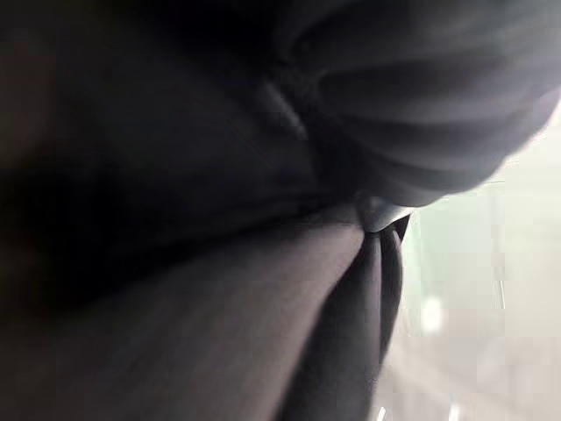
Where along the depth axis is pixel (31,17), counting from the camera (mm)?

Approx. 66 millimeters.

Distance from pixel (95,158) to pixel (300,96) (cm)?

Approx. 6.1 centimeters.

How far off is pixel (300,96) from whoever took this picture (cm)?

Approx. 8.7 centimeters.

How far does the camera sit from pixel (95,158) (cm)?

Approx. 7.4 centimeters.

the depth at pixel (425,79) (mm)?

Approx. 65 millimeters.

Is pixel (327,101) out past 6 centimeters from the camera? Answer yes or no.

Yes.

